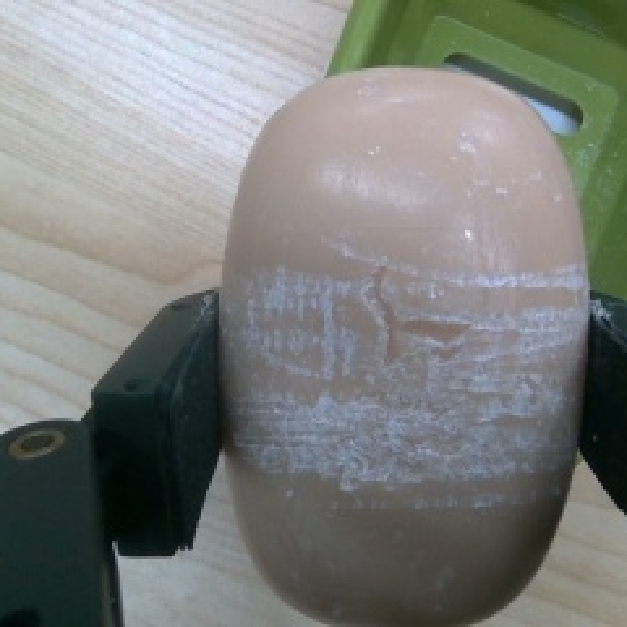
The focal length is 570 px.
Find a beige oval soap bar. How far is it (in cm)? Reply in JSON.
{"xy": [406, 306], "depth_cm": 6.4}
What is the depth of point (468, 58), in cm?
14.8
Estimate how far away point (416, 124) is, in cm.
7.0
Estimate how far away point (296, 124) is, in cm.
7.2
